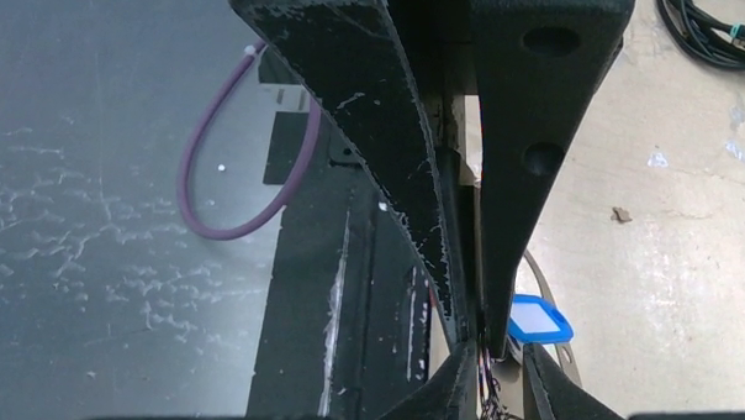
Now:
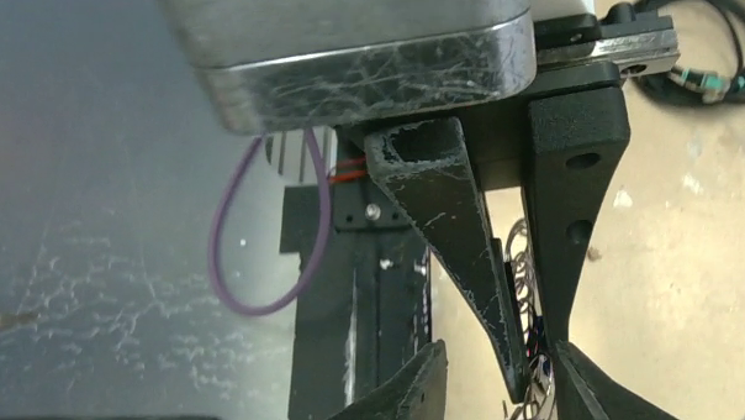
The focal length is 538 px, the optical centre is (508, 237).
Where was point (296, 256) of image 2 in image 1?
[280, 187]
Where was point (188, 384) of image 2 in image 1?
[138, 322]
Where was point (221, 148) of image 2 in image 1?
[208, 66]
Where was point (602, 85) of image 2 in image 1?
moved
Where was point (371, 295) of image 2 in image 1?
[366, 240]
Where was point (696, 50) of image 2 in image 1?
[742, 13]
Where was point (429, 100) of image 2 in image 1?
moved
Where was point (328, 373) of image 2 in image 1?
[307, 323]
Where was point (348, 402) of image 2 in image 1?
[328, 357]
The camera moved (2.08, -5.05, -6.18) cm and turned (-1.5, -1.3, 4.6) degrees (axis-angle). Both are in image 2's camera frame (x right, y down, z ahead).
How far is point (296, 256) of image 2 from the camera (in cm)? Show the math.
Match in image 1: (280, 187)
Lens distortion: small
Without the rotation = (280, 187) rotated by (1.5, 1.3, -4.6) degrees = (290, 191)
Parallax in y = 191 - 256 = -65 px
Pixels from centre = 191 - 237 = -46 px
Depth = (focal length * move down - pixels from centre * move ahead) / parallax = (538 * (-5.05) - (-46) * (-6.18)) / (-65) = (-2716.9 - 284.28) / (-65) = -3001.18 / (-65) = 46.2 cm
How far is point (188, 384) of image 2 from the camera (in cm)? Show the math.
Match in image 1: (138, 322)
Lens distortion: small
Without the rotation = (138, 322) rotated by (1.5, 1.3, -4.6) degrees = (165, 335)
Parallax in y = 335 - 384 = -49 px
Pixels from centre = 335 - 237 = 98 px
Depth = (focal length * move down - pixels from centre * move ahead) / parallax = (538 * (-5.05) - 98 * (-6.18)) / (-49) = (-2716.9 - (-605.64)) / (-49) = -2111.26 / (-49) = 43.1 cm
